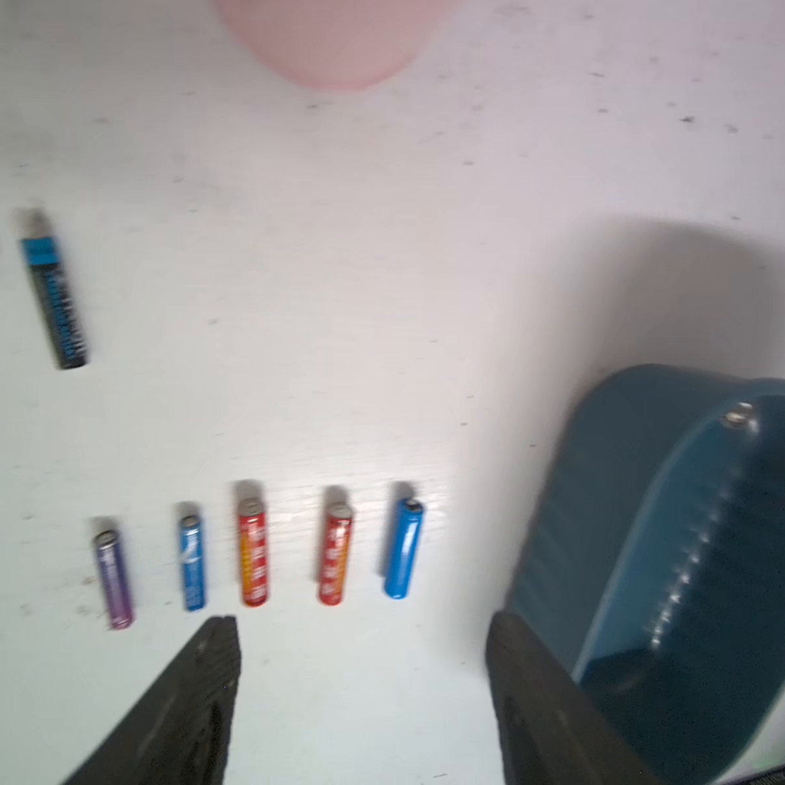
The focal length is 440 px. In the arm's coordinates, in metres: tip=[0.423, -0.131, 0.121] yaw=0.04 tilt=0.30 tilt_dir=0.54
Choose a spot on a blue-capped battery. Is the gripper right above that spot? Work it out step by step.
Blue-capped battery: pixel (403, 549)
Where the gripper would land: (305, 427)
Error right in the image ≈ 0.044 m
Error up in the image ≈ -0.062 m
Image right, in the arm's axes = (cos(yaw), sin(yaw)) = (cos(0.04), sin(0.04)) = (0.999, 0.040)
Image up, in the arm's axes = (-sin(yaw), cos(yaw)) = (-0.040, 0.999)
Move = error right * image right + error up * image up = 0.044 * (0.999, 0.040) + (-0.062) * (-0.040, 0.999) = (0.046, -0.060) m
Goal = tip + move = (0.423, -0.131) + (0.046, -0.060) = (0.469, -0.191) m
Length of the move = sqrt(0.046^2 + (-0.060)^2) = 0.076 m
Lined up (within 0.02 m)? 0.076 >= 0.02, so no
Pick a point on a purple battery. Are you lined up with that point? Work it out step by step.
Purple battery: pixel (110, 562)
Where the gripper would land: (305, 427)
Error right in the image ≈ -0.085 m
Error up in the image ≈ -0.045 m
Image right, in the arm's axes = (cos(yaw), sin(yaw)) = (cos(0.04), sin(0.04)) = (0.999, 0.040)
Image up, in the arm's axes = (-sin(yaw), cos(yaw)) = (-0.040, 0.999)
Move = error right * image right + error up * image up = -0.085 * (0.999, 0.040) + (-0.045) * (-0.040, 0.999) = (-0.083, -0.048) m
Goal = tip + move = (0.423, -0.131) + (-0.083, -0.048) = (0.340, -0.179) m
Length of the move = sqrt((-0.083)^2 + (-0.048)^2) = 0.096 m
Lined up (within 0.02 m)? 0.096 >= 0.02, so no
